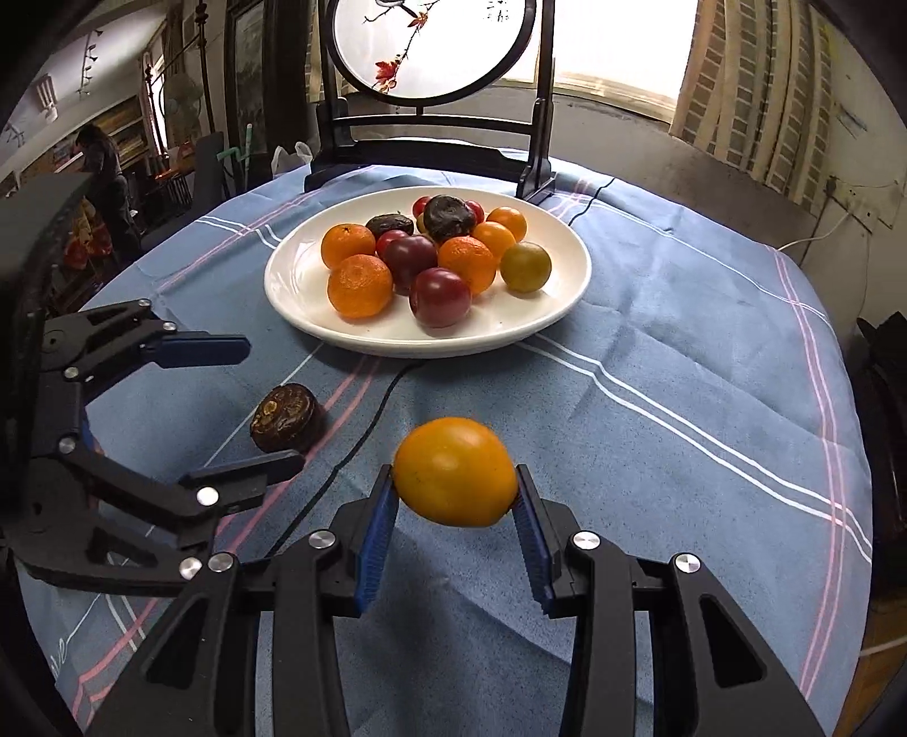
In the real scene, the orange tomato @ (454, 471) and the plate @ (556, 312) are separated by 129 mm, point to point.
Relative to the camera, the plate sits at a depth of 194 mm.
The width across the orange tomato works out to 40 mm.
